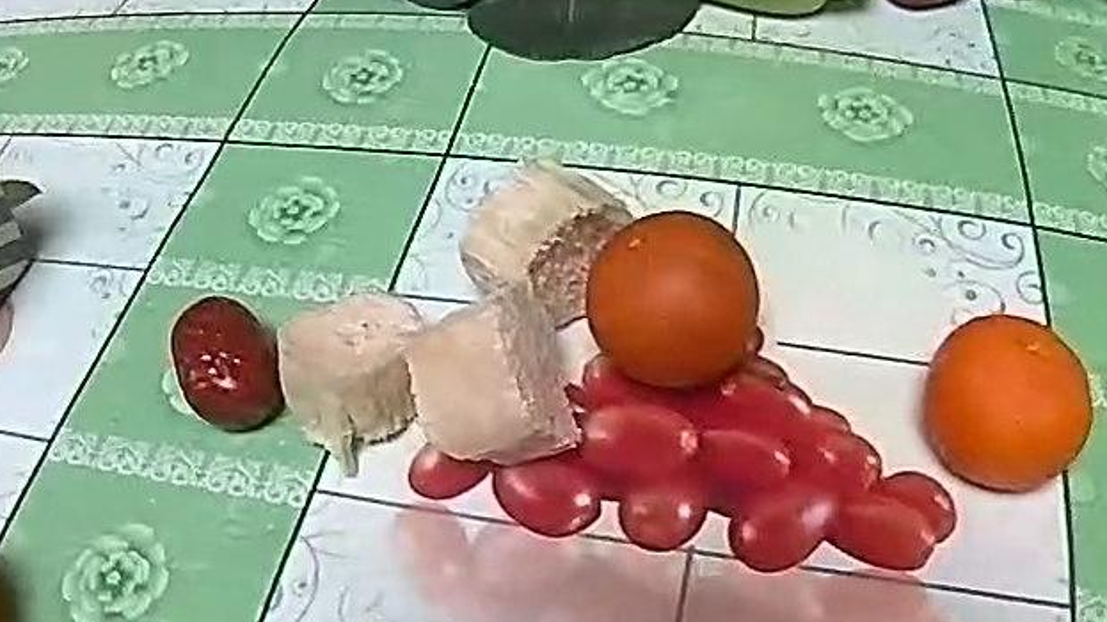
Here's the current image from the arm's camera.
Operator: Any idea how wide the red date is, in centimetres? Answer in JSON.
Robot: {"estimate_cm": 2.1}
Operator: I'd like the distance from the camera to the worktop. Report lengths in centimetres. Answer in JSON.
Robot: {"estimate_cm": 26.1}
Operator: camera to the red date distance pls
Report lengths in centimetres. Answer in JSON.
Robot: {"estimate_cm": 19.9}
